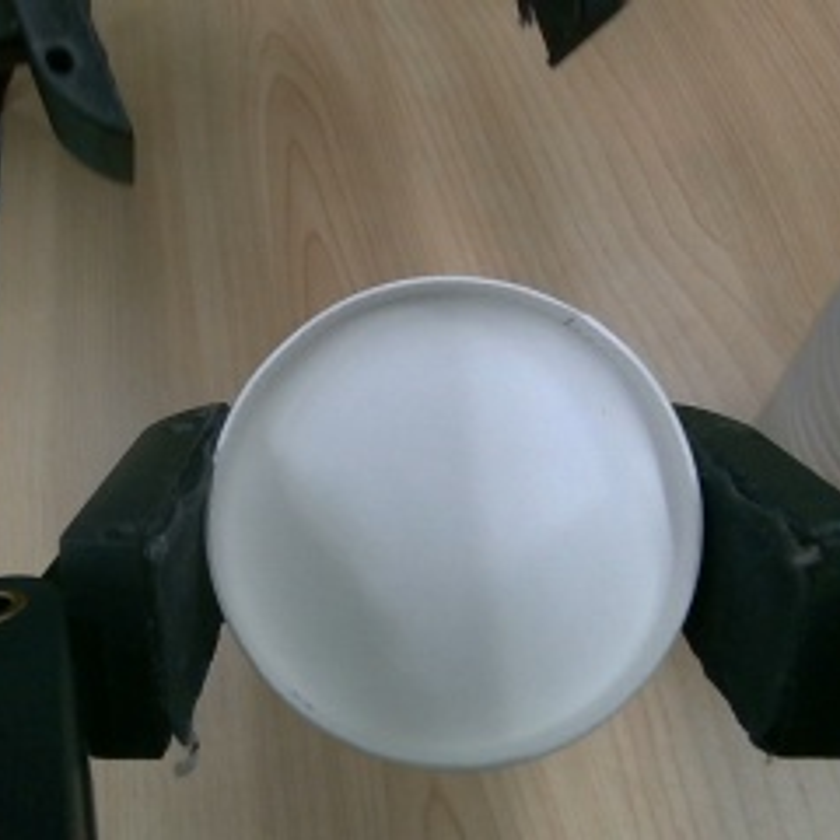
Q1. What width must the gripper clear to close on the paper cup at pixel (456, 519)? Report lengths in centimetres. Reply in plain English.
A1. The span of the paper cup at pixel (456, 519) from edge to edge is 4.7 cm.

